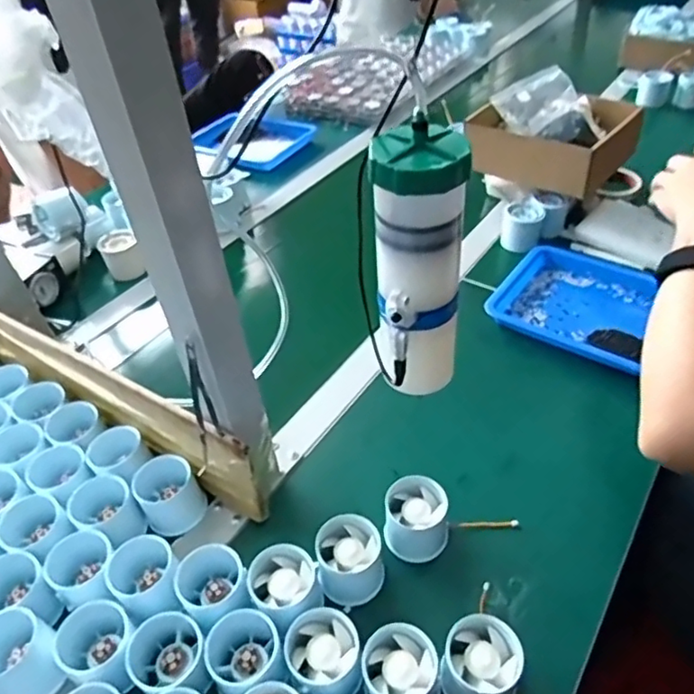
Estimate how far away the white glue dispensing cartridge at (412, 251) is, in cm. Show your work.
Edges: (423, 110), (400, 392)
True size ≈ 18.4 cm
Size in the image = √((423 − 400)² + (392 − 110)²) = 283 px
Focal length ≈ 600 px
Depth = focal length × true size / size in the image = 600 × 18.4 / 283 = 39.0 cm
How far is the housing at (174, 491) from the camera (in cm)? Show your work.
Edges: (150, 459), (188, 531)
True size ≈ 7.5 cm
Size in the image = √((188 − 150)² + (531 − 459)²) = 81 px
Depth = focal length × true size / size in the image = 600 × 7.5 / 81 = 55.6 cm
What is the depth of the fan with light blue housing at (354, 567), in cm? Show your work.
Edges: (349, 513), (349, 609)
True size ≈ 7.9 cm
Size in the image = 609 − 513 = 96 px
Depth = focal length × true size / size in the image = 600 × 7.9 / 96 = 49.4 cm
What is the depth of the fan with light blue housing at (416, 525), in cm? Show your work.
Edges: (415, 474), (415, 564)
True size ≈ 7.7 cm
Size in the image = 564 − 474 = 90 px
Depth = focal length × true size / size in the image = 600 × 7.7 / 90 = 51.3 cm
